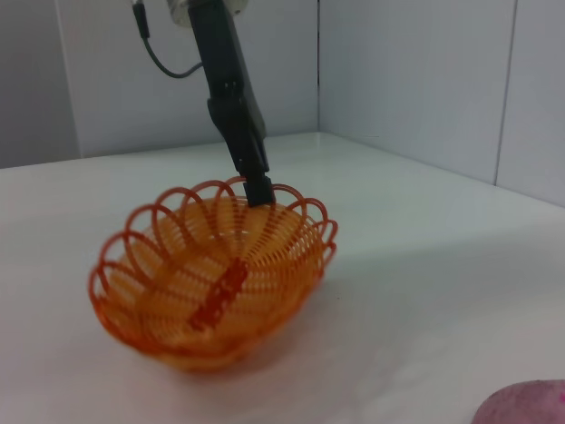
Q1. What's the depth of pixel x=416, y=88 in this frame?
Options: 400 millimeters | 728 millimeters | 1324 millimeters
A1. 728 millimeters

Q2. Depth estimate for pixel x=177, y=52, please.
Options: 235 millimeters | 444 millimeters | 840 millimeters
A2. 840 millimeters

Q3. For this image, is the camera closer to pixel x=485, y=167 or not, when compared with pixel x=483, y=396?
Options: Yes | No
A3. No

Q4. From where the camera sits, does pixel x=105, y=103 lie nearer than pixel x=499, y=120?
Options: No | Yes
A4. No

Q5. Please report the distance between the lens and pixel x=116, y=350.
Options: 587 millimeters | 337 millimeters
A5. 337 millimeters

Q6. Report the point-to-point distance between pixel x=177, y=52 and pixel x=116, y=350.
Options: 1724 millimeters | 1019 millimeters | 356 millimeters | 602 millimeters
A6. 602 millimeters

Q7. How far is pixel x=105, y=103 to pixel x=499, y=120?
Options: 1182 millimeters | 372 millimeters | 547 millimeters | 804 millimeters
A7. 547 millimeters

